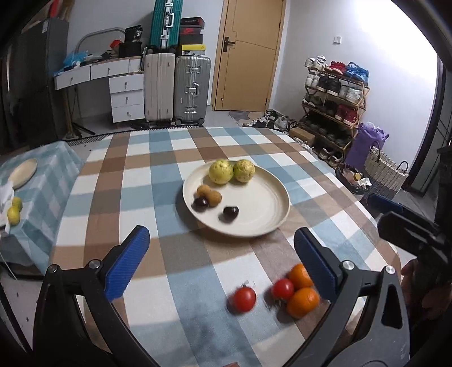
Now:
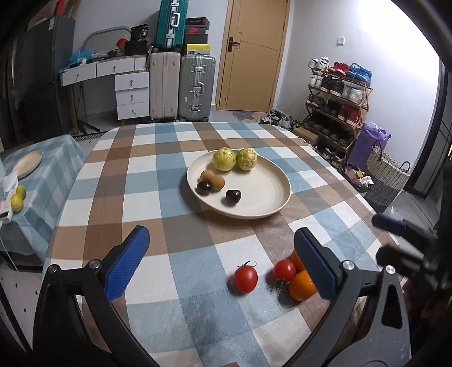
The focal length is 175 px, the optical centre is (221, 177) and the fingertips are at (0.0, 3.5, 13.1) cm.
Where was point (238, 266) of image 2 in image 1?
[237, 286]
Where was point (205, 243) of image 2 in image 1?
[203, 263]
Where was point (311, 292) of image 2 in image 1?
[309, 310]
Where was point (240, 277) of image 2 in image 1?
[239, 297]
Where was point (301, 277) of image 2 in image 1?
[299, 297]
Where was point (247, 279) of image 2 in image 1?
[245, 299]
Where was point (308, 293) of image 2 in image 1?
[305, 311]
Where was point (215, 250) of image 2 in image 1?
[213, 270]
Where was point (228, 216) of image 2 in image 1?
[225, 235]
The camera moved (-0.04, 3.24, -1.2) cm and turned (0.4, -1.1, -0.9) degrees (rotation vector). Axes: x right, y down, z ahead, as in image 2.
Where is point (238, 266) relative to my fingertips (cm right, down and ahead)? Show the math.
Same point in image 1: (237, 286)
Lens distortion: too large to triangulate
Estimated depth ≈ 23.9 cm
Right of the camera ≈ 2.6 cm
Down from the camera ≈ 13.5 cm
Offset = (right, down, depth) − fingertips = (2.6, 13.5, 23.9) − (0.0, 3.5, 13.1) = (2.6, 10.0, 10.8) cm
Between the fingers? no
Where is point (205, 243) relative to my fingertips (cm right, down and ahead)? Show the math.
Same point in image 1: (203, 263)
Lens distortion: too large to triangulate
Estimated depth ≈ 26.6 cm
Right of the camera ≈ -2.6 cm
Down from the camera ≈ 10.7 cm
Offset = (right, down, depth) − fingertips = (-2.6, 10.7, 26.6) − (0.0, 3.5, 13.1) = (-2.6, 7.2, 13.5) cm
Between the fingers? no
